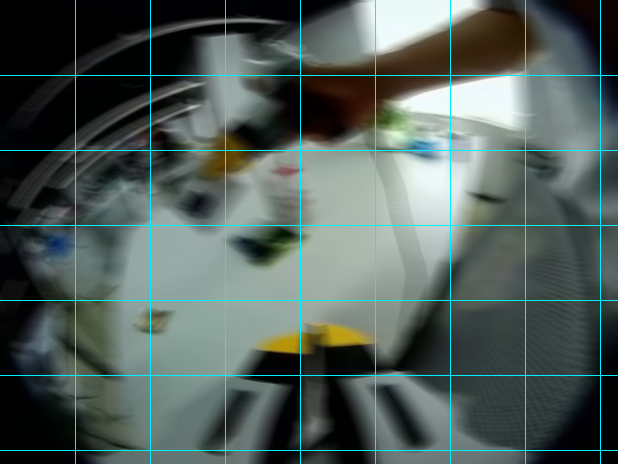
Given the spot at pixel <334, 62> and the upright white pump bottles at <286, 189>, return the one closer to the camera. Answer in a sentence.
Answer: When the spot at pixel <334, 62> and the upright white pump bottles at <286, 189> are compared by distance to the camera, the closer is the upright white pump bottles at <286, 189>.
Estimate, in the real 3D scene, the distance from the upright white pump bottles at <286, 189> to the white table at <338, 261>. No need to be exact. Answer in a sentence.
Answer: The upright white pump bottles at <286, 189> and the white table at <338, 261> sit about 190 mm from each other.
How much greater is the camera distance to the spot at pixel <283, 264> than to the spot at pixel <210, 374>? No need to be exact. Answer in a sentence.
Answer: From the camera, the spot at pixel <283, 264> is more distant than the spot at pixel <210, 374> by 169 mm.
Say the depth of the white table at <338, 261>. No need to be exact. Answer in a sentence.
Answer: The distance from the camera to the white table at <338, 261> is 361 mm.
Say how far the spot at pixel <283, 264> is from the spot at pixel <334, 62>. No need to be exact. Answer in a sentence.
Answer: The distance separating the spot at pixel <283, 264> and the spot at pixel <334, 62> is roughly 2862 mm.
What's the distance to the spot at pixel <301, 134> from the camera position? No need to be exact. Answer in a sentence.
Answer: The depth of the spot at pixel <301, 134> is 223 mm.
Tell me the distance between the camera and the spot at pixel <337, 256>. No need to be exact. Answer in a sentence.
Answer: From the lens, the spot at pixel <337, 256> is about 372 mm away.
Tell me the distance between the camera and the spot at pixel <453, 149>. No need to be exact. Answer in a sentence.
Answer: The estimated depth of the spot at pixel <453, 149> from the camera is 859 mm.
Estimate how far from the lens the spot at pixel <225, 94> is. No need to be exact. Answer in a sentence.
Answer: The camera sees the spot at pixel <225, 94> at a depth of 2143 mm.
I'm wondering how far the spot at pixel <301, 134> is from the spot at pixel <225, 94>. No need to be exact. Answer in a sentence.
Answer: The actual distance between the spot at pixel <225, 94> and the spot at pixel <301, 134> is close to 2854 mm.
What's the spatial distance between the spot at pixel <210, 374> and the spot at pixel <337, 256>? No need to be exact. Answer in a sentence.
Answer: Going straight from the spot at pixel <210, 374> to the spot at pixel <337, 256> covers 294 mm.
